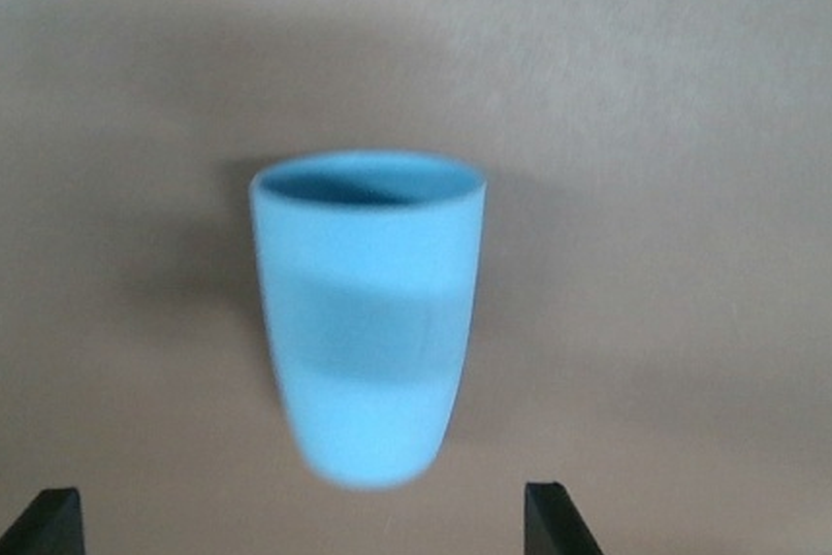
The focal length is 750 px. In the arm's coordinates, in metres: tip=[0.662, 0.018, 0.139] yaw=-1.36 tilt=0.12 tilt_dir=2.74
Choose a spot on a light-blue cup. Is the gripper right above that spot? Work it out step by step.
Light-blue cup: pixel (369, 235)
Spot straight below the gripper: (334, 357)
Error right in the picture ≈ 0.012 m
Error up in the picture ≈ 0.040 m
Picture right, in the arm's axes = (cos(yaw), sin(yaw)) = (cos(-1.36), sin(-1.36)) = (0.209, -0.978)
Picture up, in the arm's axes = (-sin(yaw), cos(yaw)) = (0.978, 0.209)
Move = error right × picture right + error up × picture up = 0.012 × (0.209, -0.978) + 0.040 × (0.978, 0.209) = (0.042, -0.003) m
New position = tip + move = (0.662, 0.018) + (0.042, -0.003) = (0.704, 0.015) m
Distance to move = √(0.042² + (-0.003)²) = 0.042 m
Lined up (within 0.02 m)? 0.042 ≥ 0.02, so no
